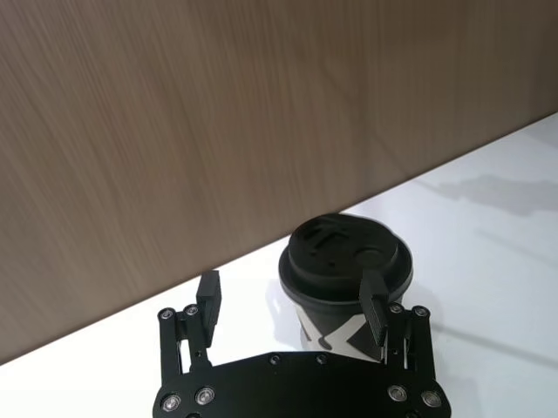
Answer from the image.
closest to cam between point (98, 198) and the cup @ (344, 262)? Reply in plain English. Should be the cup @ (344, 262).
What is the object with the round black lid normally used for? Holding a drink, such as coffee
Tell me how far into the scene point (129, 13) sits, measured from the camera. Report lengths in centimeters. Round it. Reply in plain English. Estimated at 28 cm.
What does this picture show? It shows your open black gripper near a lidded takeaway cup on a white surface beside a wood-grain panel.
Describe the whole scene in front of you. A disposable cup with a black lid and a black-and-white patterned side stands on a white surface. Behind it is a brown wood-grain panel, running diagonally across the view. Your black two-fingered gripper is open at the bottom, with one finger overlapping the cup in view.
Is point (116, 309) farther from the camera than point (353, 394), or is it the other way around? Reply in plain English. Point (116, 309), it's more distant.
